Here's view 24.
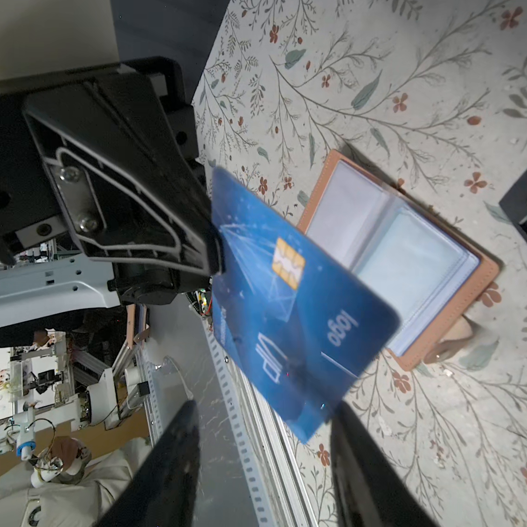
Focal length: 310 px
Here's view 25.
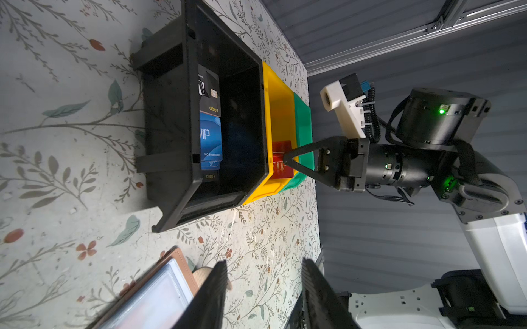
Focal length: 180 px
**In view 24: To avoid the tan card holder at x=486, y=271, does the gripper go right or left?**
left

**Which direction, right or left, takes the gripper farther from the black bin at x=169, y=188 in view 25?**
right

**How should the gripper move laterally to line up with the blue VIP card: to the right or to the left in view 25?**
left

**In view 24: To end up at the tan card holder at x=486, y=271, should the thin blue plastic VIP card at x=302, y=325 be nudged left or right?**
right

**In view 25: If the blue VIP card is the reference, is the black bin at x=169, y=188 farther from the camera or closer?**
closer

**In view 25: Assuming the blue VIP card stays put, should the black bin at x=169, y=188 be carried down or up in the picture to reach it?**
up

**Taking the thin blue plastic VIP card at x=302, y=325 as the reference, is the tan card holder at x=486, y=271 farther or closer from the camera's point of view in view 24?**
farther

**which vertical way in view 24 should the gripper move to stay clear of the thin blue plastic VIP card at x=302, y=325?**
down

